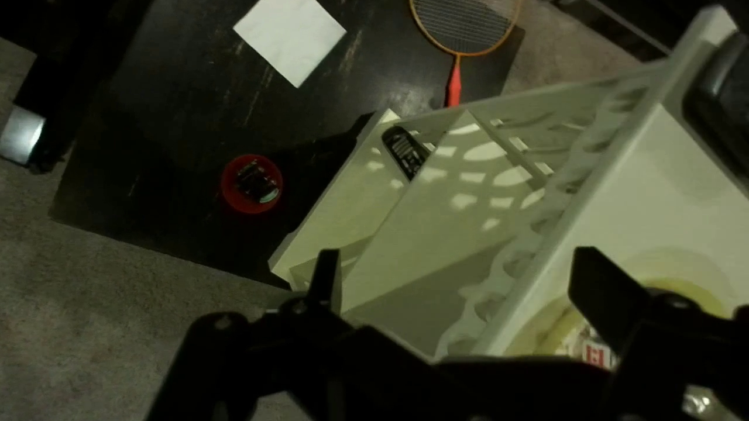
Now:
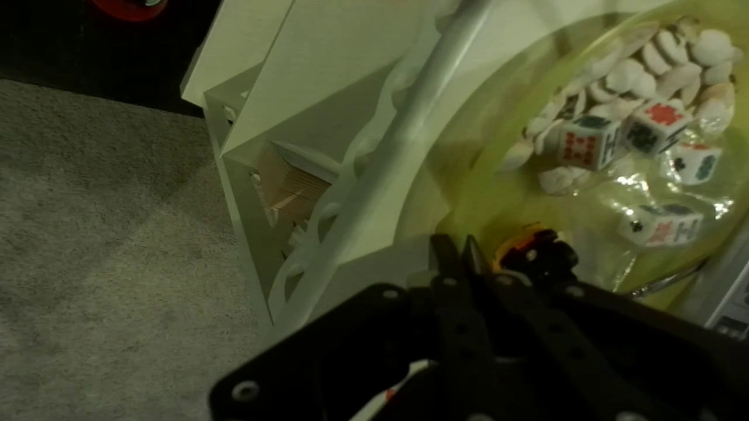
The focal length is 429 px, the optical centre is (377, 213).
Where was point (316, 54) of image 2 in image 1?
[396, 255]
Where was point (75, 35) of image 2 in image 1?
[203, 219]
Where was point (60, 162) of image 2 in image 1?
[140, 312]
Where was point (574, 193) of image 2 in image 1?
hidden
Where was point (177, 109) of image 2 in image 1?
[258, 278]
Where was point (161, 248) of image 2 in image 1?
hidden
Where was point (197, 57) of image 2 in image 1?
[290, 241]
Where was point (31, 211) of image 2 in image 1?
[100, 355]
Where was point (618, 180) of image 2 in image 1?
hidden
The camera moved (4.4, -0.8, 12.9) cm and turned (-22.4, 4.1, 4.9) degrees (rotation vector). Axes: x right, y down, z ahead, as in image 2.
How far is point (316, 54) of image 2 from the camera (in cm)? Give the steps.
Match in image 1: (396, 255)
Lens distortion: small
Corrected for the turn = (396, 255) rotated by (22.4, -4.1, -4.9) degrees = (361, 83)
Disparity in x = 361 - 316 = 45 px
Pixels from centre = 361 - 377 = -16 px
Depth = (focal length * move right - pixels from centre * move ahead) / disparity = (429 * 4.4 - (-16) * 12.9) / 45 = (1887.6 - (-206.4)) / 45 = 2094 / 45 = 46.5 cm
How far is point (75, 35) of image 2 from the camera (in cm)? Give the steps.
Match in image 1: (203, 219)
Lens distortion: small
Corrected for the turn = (203, 219) rotated by (22.4, -4.1, -4.9) degrees = (146, 59)
Disparity in x = 146 - 75 = 71 px
Pixels from centre = 146 - 377 = -231 px
Depth = (focal length * move right - pixels from centre * move ahead) / disparity = (429 * 4.4 - (-231) * 12.9) / 71 = (1887.6 - (-2979.9)) / 71 = 4867.5 / 71 = 68.6 cm
